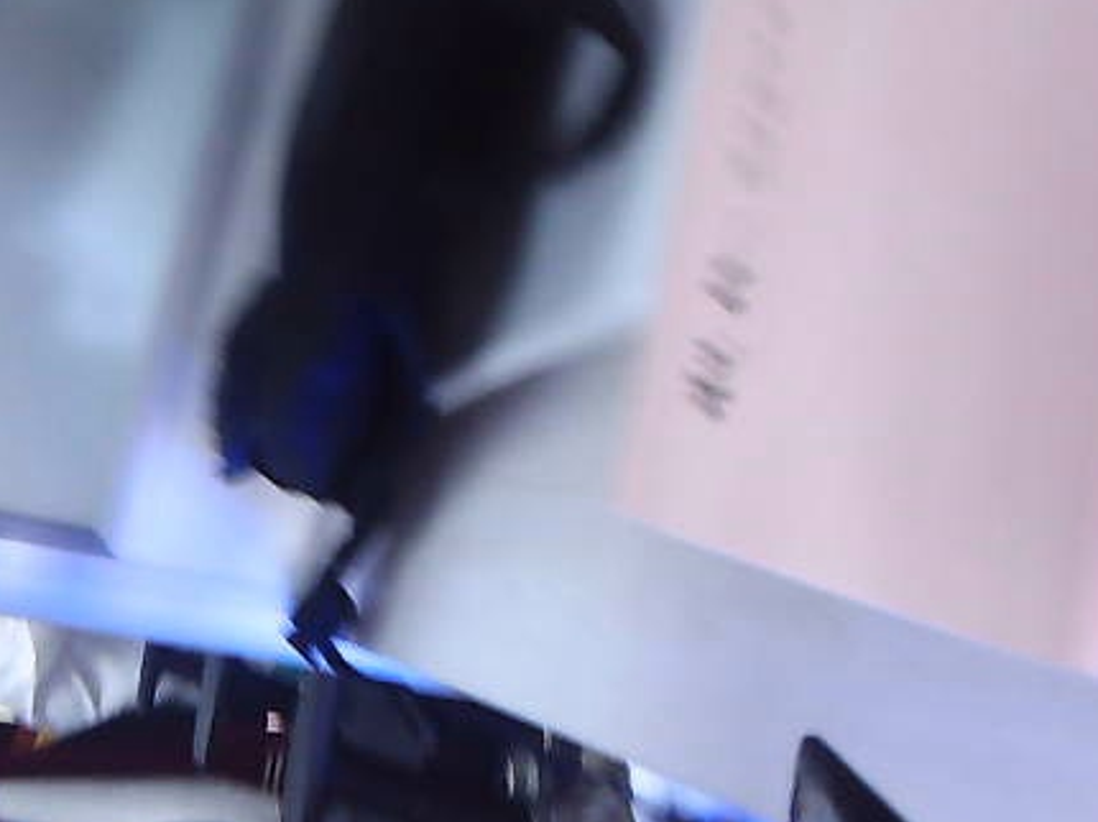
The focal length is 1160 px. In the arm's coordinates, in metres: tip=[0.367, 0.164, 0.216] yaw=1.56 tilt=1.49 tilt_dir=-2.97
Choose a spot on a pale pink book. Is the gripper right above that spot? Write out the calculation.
Pale pink book: pixel (930, 371)
Spot straight below the gripper: right of the picture
Offset right in the picture ≈ -0.024 m
Offset up in the picture ≈ 0.116 m
Picture right, in the arm's axes = (cos(yaw), sin(yaw)) = (cos(1.56), sin(1.56)) = (0.011, 1.000)
Picture up, in the arm's axes = (-sin(yaw), cos(yaw)) = (-1.000, 0.011)
Move = offset right · picture right + offset up · picture up = -0.024 · (0.011, 1.000) + 0.116 · (-1.000, 0.011) = (-0.116, -0.023) m
Target = tip + move = (0.367, 0.164) + (-0.116, -0.023) = (0.251, 0.141) m
Length of the move = √((-0.116)² + (-0.023)²) = 0.118 m
Lined up (within 0.02 m)? 0.118 ≥ 0.02, so no
